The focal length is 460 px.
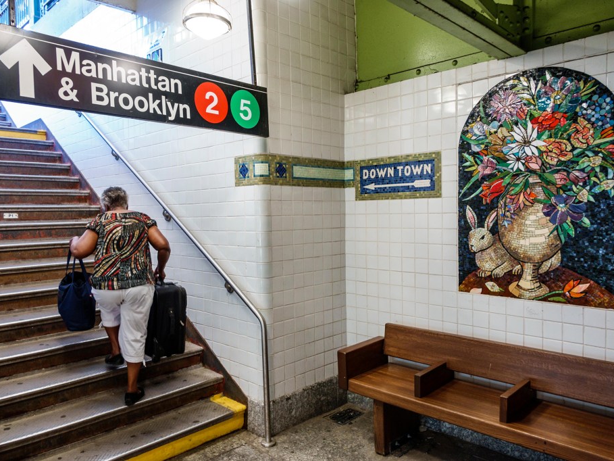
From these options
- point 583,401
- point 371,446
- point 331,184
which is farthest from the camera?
point 331,184

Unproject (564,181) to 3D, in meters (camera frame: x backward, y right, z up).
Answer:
(-2.98, 1.67, 0.32)

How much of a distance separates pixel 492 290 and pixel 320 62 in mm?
2351

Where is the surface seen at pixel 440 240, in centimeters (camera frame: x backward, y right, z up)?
(-356, 103, -8)

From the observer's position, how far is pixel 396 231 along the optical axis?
383 cm

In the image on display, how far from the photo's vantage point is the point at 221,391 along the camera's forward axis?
3867mm

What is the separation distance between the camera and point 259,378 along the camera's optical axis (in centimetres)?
356

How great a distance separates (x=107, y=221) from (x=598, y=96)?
130 inches

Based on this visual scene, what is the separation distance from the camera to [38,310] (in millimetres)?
3835

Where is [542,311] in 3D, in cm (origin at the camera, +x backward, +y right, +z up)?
(-309, 159, -55)

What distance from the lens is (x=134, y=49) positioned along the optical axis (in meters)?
4.66

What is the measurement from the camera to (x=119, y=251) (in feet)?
10.4

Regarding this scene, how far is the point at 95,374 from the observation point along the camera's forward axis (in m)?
3.34

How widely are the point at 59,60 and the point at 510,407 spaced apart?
9.97 ft

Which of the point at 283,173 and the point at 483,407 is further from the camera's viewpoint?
the point at 283,173

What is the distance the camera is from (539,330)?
311 centimetres

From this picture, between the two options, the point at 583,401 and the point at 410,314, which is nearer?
the point at 583,401

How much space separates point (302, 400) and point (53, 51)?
304cm

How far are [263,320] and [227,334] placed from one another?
0.63m

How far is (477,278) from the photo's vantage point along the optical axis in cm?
339

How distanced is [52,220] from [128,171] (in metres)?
1.06

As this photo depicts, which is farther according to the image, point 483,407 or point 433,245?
point 433,245

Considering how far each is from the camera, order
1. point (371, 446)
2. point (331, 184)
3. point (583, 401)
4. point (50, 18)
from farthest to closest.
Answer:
point (50, 18), point (331, 184), point (371, 446), point (583, 401)
